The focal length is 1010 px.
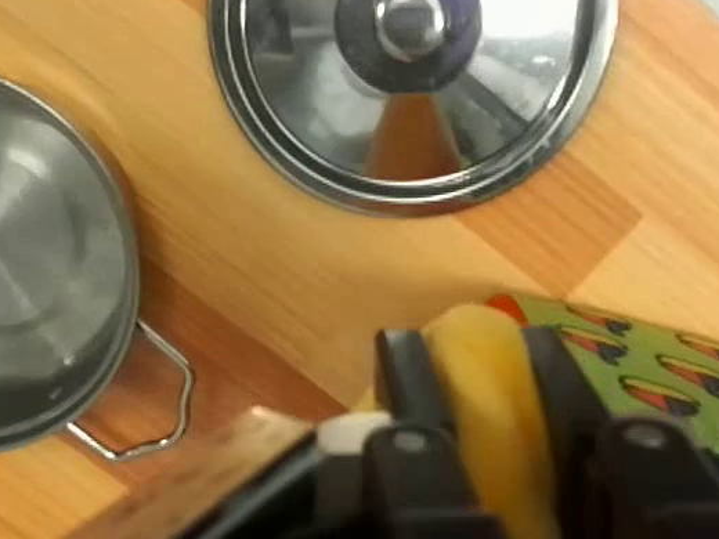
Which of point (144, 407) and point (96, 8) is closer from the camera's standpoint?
point (96, 8)

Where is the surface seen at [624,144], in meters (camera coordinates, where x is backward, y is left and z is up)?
(-0.267, -0.068, 0.032)

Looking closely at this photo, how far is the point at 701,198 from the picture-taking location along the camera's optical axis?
270 mm

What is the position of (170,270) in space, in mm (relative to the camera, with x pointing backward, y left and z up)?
(-279, 52, 0)

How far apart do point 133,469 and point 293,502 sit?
7.48 inches

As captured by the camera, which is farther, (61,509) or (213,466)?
(61,509)

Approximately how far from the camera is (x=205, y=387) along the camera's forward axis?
0.287 m

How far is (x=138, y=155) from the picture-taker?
0.271 metres

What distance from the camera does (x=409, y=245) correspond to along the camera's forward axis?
27.5cm

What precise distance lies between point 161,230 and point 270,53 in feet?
0.186

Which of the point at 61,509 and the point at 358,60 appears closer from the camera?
the point at 358,60

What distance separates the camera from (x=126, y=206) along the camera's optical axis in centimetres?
25.1

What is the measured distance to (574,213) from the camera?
0.272 metres

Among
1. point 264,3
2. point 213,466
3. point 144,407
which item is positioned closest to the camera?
point 213,466

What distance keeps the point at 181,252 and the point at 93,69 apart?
0.176 feet

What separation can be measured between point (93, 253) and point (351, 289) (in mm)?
71

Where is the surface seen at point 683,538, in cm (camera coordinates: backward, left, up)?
(-9.5, -3.0, -2.5)

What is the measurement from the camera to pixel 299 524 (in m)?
0.115

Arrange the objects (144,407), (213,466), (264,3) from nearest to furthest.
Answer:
(213,466) → (264,3) → (144,407)

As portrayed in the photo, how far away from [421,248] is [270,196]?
0.043 metres

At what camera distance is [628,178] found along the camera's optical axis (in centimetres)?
26.9

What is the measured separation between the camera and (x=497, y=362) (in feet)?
0.487

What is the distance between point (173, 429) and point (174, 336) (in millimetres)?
28
